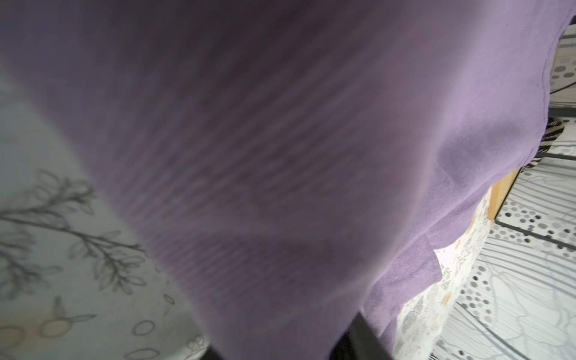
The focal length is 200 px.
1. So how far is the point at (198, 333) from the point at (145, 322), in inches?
About 0.9 inches
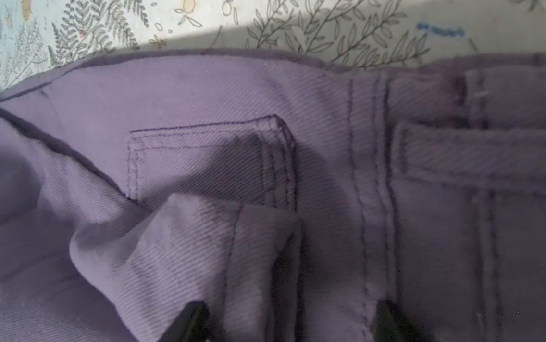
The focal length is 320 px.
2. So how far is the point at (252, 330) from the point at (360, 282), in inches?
About 1.4 inches
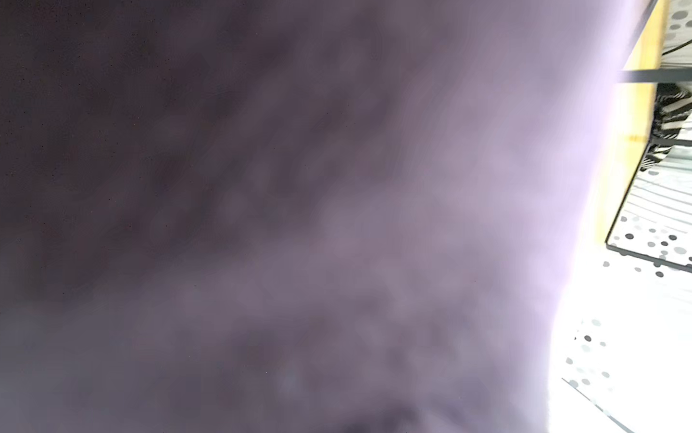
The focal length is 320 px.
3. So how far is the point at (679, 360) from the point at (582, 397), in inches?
About 6.0 inches
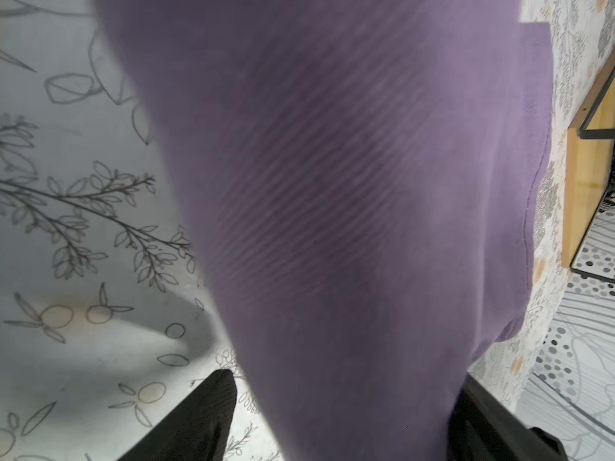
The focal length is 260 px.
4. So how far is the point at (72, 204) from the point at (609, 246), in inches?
About 36.9 inches
